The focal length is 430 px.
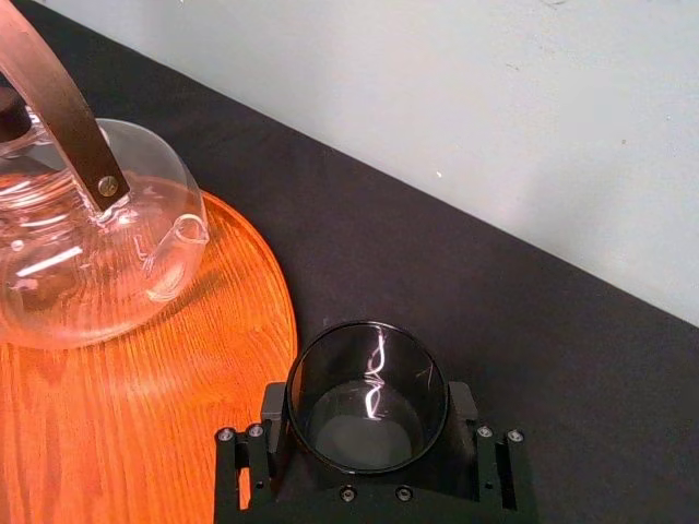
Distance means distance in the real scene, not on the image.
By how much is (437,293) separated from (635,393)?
4.73 inches

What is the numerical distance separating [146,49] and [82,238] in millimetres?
400

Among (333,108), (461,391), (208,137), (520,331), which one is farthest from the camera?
(208,137)

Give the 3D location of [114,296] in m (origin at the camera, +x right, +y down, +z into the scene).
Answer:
(-0.124, 0.014, 0.222)

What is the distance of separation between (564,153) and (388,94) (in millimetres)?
131

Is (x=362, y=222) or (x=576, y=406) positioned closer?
(x=576, y=406)

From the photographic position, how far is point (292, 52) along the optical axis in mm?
355

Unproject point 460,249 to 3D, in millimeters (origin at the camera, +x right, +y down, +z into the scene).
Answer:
(75, -14, 301)

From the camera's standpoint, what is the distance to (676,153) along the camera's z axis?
216 mm

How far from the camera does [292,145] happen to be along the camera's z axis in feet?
1.27

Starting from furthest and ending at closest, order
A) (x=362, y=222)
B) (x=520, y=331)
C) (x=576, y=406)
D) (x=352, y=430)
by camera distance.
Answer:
(x=362, y=222), (x=520, y=331), (x=576, y=406), (x=352, y=430)

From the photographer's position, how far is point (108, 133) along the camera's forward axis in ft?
0.78

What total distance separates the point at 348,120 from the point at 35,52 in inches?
9.28

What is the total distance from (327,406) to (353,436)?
19 mm

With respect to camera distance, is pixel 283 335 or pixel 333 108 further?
pixel 333 108

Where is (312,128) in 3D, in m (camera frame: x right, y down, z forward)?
(-0.036, -0.129, 0.394)

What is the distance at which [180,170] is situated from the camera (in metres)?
0.25

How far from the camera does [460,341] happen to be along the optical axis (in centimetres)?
25.3

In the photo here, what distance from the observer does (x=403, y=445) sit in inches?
7.67

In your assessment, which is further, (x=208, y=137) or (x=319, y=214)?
(x=208, y=137)

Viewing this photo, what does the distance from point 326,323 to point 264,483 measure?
12.8 cm

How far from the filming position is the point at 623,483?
0.661 feet

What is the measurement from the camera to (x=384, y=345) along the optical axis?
197 millimetres
